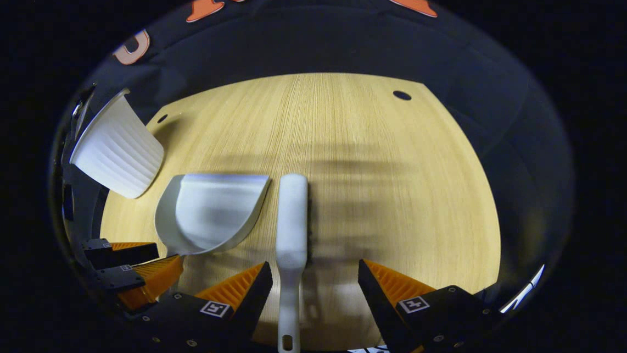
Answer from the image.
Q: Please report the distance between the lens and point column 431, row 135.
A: About 0.291m
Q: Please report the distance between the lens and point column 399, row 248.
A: About 0.184m
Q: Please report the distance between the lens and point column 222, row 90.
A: About 0.478m
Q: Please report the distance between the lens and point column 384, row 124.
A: About 0.309m
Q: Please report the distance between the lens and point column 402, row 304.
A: About 0.059m
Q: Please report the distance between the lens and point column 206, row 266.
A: About 0.178m
